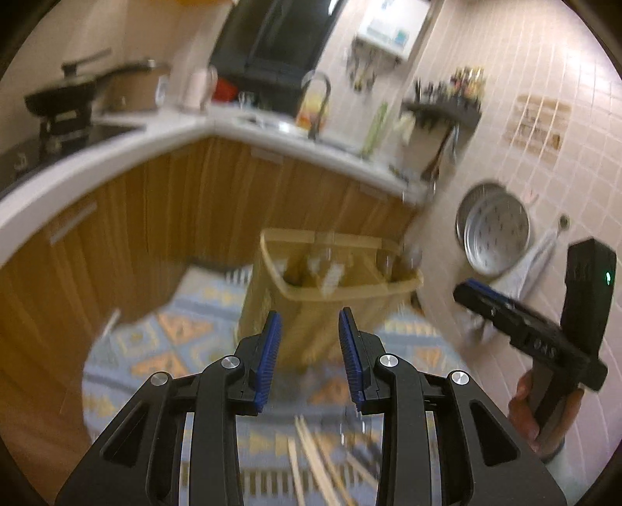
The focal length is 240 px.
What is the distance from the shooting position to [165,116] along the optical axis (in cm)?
69.0

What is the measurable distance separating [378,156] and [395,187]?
0.437 m

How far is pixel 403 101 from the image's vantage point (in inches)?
41.70

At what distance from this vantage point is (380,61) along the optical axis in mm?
1046

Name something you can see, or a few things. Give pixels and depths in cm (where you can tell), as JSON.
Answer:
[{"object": "patterned blue mat", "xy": [163, 343], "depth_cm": 22.4}, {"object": "perforated metal tray", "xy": [494, 234], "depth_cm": 60.9}, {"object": "tan plastic utensil basket", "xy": [331, 296], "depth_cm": 18.6}, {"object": "white counter", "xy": [97, 156]}]

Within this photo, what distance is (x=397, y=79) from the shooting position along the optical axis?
1132mm

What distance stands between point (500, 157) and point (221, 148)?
1112 millimetres

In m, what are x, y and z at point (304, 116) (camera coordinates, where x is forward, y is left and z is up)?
(1.253, 0.039, 0.847)

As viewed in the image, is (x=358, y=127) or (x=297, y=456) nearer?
(x=297, y=456)

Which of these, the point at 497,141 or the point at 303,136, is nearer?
the point at 497,141

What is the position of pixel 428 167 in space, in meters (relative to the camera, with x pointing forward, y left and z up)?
(0.922, -0.522, 0.405)

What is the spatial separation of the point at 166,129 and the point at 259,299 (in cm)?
66.3

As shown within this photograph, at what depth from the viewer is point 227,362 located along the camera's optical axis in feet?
0.245

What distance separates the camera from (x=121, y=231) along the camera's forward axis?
0.464 m

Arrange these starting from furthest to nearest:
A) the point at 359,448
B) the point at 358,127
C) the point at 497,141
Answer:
the point at 358,127
the point at 497,141
the point at 359,448

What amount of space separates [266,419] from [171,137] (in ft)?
2.291

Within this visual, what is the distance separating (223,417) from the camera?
2.04 inches

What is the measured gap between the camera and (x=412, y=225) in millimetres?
1116
